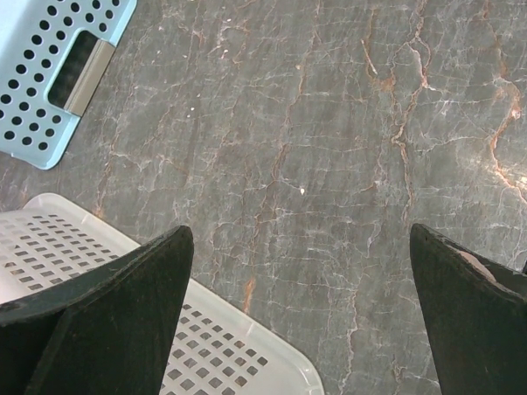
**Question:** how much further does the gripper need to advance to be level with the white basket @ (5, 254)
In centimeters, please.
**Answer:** approx. 5.4 cm

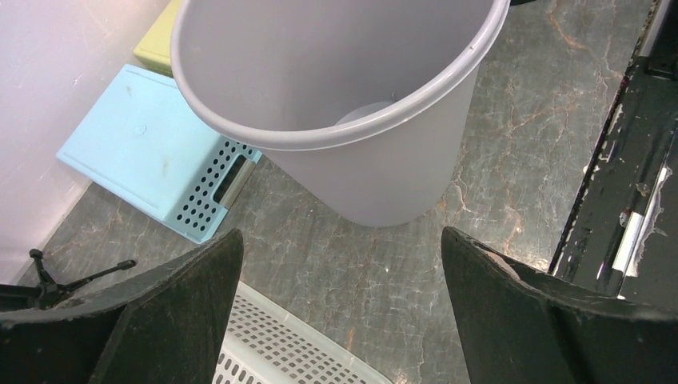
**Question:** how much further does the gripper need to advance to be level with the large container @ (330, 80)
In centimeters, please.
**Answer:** approx. 32.2 cm

